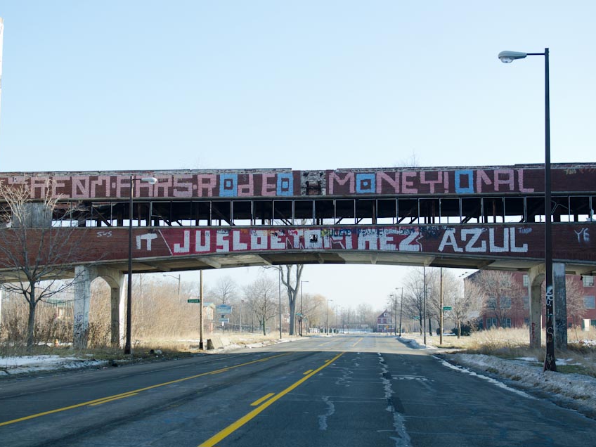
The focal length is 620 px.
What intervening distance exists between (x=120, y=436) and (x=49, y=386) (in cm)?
864

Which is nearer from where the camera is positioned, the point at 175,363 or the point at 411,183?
the point at 175,363

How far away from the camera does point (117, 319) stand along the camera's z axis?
125 feet

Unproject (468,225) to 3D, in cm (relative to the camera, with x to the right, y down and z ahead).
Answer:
(970, 10, 3548)

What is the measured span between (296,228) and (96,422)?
26885 mm

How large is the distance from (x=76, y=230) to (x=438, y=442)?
104 ft

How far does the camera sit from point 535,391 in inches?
669

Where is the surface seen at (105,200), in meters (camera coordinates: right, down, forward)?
(-11.62, -1.38, 37.09)

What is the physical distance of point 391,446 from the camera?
8.46m

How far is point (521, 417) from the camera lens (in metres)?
11.6

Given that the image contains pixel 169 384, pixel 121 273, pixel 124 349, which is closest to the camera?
pixel 169 384

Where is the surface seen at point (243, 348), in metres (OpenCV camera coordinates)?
(-4.42, 10.19, 50.20)

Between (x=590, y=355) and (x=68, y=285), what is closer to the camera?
(x=590, y=355)

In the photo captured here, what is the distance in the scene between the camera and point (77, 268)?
36.2 meters

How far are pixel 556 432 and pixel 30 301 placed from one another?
24922mm

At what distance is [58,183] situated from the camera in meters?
37.1

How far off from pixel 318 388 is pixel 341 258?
23.3 metres

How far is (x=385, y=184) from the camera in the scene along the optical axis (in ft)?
119

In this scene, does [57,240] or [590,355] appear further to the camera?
[57,240]

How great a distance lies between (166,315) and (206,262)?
25.4 metres

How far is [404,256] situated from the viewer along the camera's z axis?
37287 mm

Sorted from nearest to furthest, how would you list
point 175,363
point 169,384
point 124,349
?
point 169,384 < point 175,363 < point 124,349

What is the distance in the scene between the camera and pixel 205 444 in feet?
26.7
